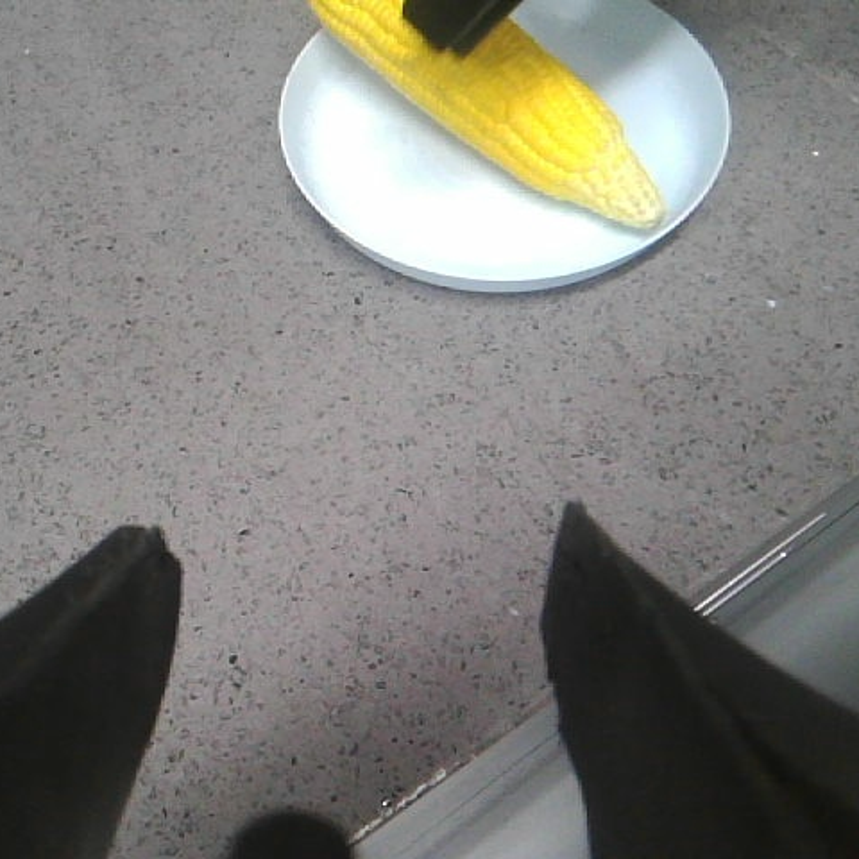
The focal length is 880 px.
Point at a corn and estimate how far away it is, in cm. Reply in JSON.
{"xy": [509, 99], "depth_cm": 33.5}
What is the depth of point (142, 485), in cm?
30.8
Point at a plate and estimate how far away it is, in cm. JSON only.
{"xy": [405, 192], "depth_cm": 36.3}
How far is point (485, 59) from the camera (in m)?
0.34
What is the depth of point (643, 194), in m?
0.33
